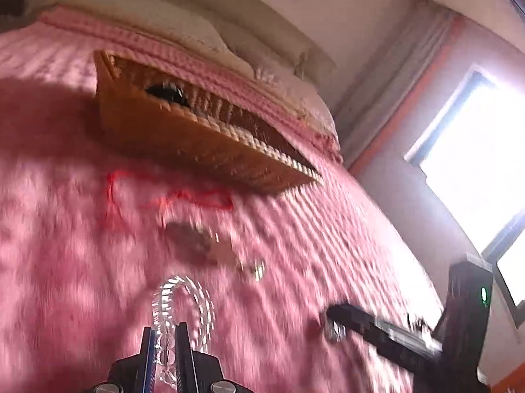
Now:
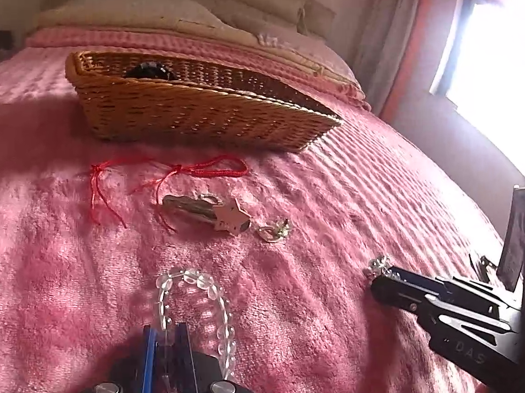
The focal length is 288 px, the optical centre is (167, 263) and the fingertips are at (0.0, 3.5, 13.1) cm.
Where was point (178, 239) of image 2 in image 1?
[177, 260]
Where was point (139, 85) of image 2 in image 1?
[158, 105]
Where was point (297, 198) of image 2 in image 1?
[272, 242]
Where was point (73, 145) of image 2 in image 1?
[88, 145]
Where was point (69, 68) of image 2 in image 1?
[101, 69]
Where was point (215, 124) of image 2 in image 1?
[215, 159]
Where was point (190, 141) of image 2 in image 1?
[190, 168]
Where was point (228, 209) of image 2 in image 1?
[222, 244]
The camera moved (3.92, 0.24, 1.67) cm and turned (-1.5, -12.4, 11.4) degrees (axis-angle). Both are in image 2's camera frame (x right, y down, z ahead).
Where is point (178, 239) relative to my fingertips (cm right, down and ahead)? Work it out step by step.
In image 1: (177, 260)
Lens distortion: small
With the camera's turn undone = (177, 260) rotated by (1.5, 12.4, -11.4) degrees = (239, 244)
Parallax in x = 239 - 178 = 61 px
Pixels from centre = 239 - 167 = 72 px
Depth = (focal length · move right - pixels from centre · move ahead) / parallax = (288 · 3.92 - 72 · 1.67) / 61 = (1128.96 - 120.24) / 61 = 1008.72 / 61 = 16.5 cm
Right of the camera = (x - centre x) · depth / focal length = (178 - 167) · 16.5 / 288 = 0.6 cm
Down from the camera = (y - centre y) · depth / focal length = (239 - 263) · 16.5 / 288 = -1.4 cm
Offset = (right, down, depth) - fingertips = (0.6, -1.4, 16.5) - (0.0, 3.5, 13.1) = (0.6, -4.9, 3.4) cm
Between the fingers? no
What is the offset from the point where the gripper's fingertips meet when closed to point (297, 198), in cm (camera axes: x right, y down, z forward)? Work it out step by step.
In image 1: (272, 242)
Lens distortion: too large to triangulate
Depth by eye ≈ 22.5 cm
Right of the camera ≈ 11.2 cm
Down from the camera ≈ -5.6 cm
Offset = (right, down, depth) - fingertips = (11.2, -5.6, 22.5) - (0.0, 3.5, 13.1) = (11.2, -9.1, 9.4) cm
Between the fingers? no
